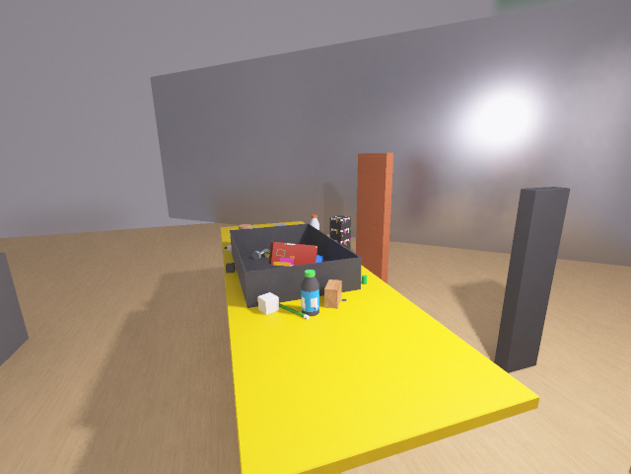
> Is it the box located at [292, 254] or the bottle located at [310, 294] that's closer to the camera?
bottle
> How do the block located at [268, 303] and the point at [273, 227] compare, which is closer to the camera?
block located at [268, 303]
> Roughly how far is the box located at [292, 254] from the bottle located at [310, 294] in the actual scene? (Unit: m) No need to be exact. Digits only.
0.28
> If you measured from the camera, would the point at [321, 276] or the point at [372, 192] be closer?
point at [321, 276]
